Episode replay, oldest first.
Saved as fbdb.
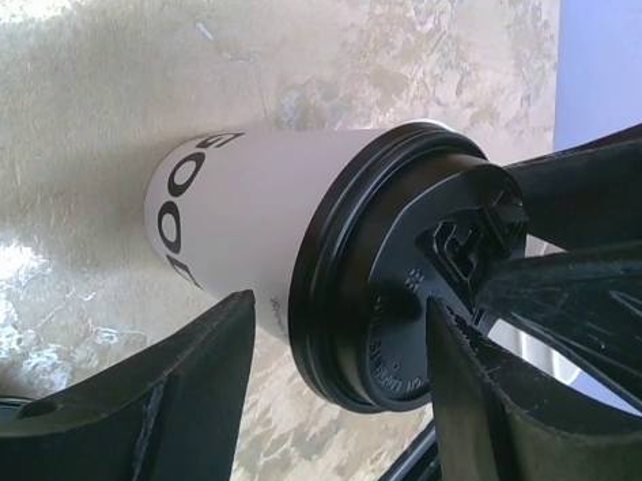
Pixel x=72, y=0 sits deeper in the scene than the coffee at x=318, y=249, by 5.0cm.
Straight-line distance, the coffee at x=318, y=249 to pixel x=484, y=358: 5.1cm.
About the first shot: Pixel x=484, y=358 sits 9.5cm from the camera.
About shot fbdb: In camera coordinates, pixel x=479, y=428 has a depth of 8.0cm.
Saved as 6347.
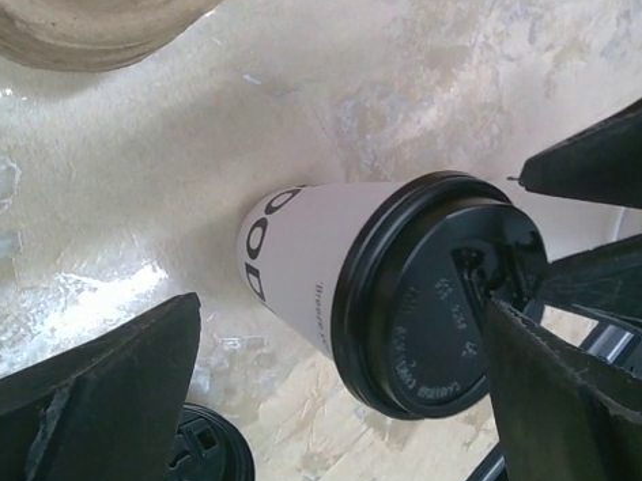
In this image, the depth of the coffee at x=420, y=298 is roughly 16.5cm.
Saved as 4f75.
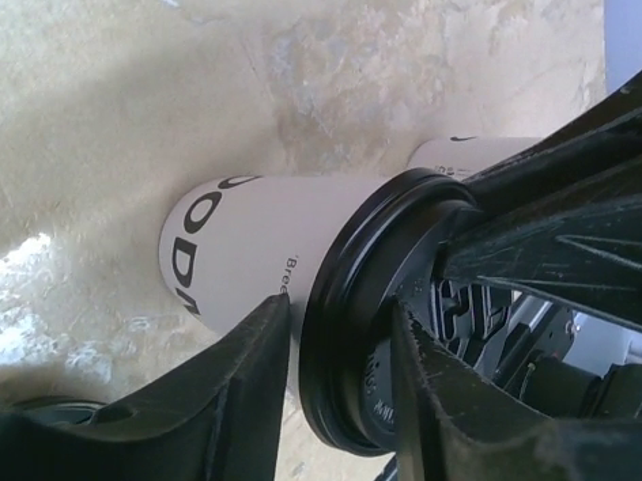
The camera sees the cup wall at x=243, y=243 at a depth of 17.4cm.
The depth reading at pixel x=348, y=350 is 13.7cm.
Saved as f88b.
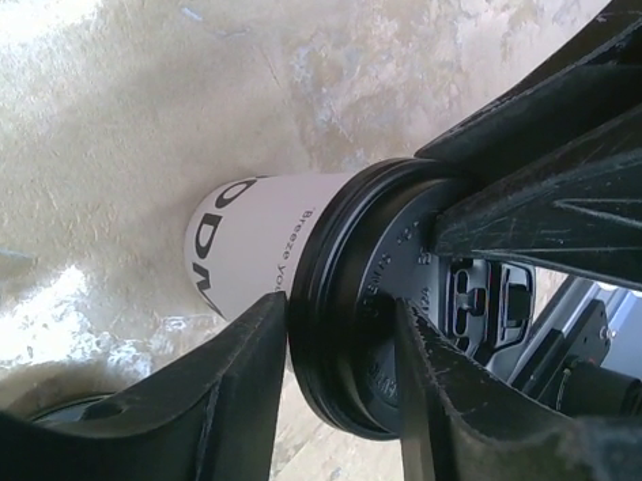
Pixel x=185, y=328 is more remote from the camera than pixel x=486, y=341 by 6.6cm.
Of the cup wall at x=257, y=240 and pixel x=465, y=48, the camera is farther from pixel x=465, y=48.
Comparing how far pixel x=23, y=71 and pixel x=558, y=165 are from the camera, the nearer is pixel x=558, y=165.
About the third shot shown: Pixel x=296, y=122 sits 25.7cm from the camera.
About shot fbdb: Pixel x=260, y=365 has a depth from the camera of 28.3cm.
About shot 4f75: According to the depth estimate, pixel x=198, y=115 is 22.3cm from the camera.
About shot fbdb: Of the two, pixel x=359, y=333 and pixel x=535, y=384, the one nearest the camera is pixel x=535, y=384.
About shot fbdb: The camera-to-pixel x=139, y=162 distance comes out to 21.1cm.
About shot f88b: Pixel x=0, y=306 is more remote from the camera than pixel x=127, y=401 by 11.1cm.
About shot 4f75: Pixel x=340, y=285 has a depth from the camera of 13.6cm.
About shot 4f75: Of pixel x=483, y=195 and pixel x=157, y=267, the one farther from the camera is pixel x=157, y=267.
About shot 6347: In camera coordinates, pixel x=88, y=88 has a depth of 21.7cm.
